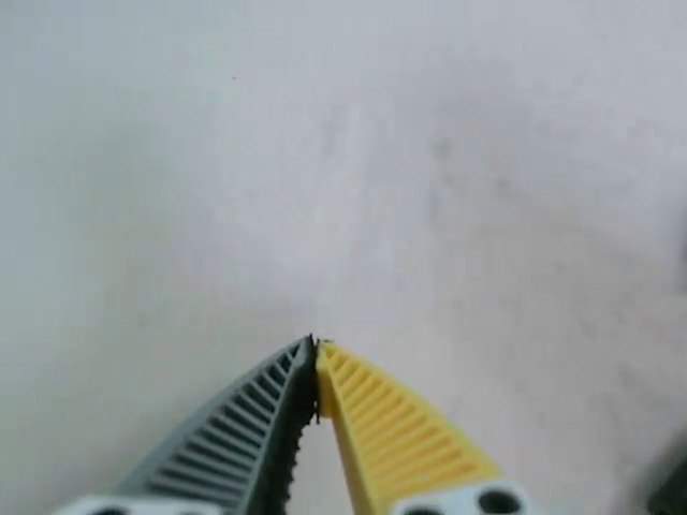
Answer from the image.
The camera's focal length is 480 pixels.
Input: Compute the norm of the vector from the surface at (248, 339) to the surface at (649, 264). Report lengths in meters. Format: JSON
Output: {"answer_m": 0.135}
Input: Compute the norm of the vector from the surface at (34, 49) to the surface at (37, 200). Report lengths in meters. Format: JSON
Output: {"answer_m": 0.073}
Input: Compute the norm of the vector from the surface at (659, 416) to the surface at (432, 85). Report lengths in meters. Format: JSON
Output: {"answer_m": 0.137}
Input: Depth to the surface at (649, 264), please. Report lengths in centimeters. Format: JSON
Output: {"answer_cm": 16.2}
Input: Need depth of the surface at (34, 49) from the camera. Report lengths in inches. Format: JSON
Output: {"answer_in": 8.0}
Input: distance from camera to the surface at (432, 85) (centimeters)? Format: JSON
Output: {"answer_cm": 18.8}
